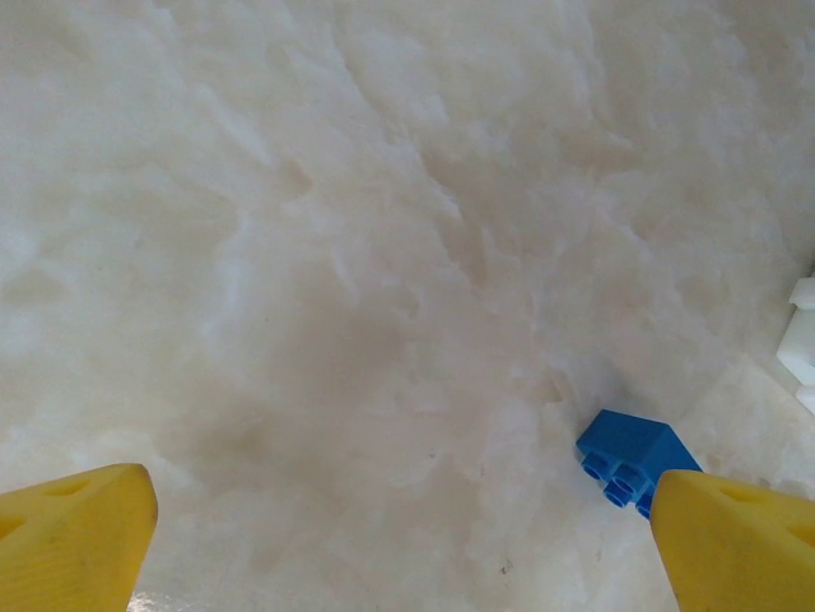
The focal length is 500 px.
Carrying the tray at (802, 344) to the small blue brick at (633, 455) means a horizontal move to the left in the frame.
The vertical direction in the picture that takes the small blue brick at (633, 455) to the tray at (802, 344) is up.
